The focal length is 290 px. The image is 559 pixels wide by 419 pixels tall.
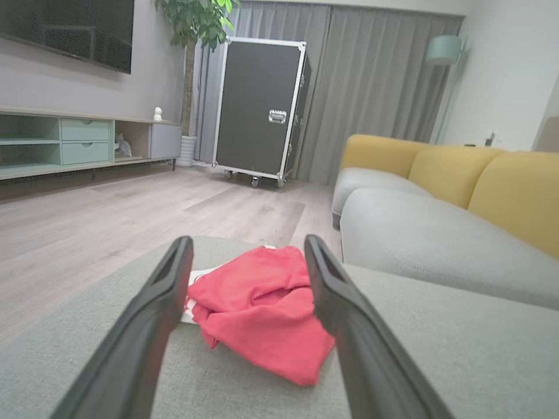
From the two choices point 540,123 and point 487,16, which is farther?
point 487,16

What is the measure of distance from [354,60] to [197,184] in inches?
92.43

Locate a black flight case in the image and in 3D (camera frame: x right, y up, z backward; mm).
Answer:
(261, 110), at (-167, 889, -2592)

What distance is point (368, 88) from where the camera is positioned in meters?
3.44

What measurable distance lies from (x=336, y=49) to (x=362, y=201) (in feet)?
9.06

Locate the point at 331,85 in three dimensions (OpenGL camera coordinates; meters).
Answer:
(0.604, 1.453, -3.492)

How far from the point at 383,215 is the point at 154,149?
214.1cm

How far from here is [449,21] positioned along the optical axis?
10.528 feet

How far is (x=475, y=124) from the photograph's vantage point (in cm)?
243.5

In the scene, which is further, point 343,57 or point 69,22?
point 343,57

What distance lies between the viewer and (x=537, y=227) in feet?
3.53

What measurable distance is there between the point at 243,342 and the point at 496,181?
160.2 cm

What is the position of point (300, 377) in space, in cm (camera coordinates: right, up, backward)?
(1.6, -13.1, -21.8)

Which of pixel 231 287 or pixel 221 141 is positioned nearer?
pixel 231 287

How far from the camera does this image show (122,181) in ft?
7.12

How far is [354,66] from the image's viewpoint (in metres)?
3.42

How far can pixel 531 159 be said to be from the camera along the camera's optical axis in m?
1.26

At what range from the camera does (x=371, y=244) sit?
85.1 centimetres

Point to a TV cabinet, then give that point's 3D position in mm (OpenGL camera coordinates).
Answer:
[42,142], at (-1354, 391, -1480)
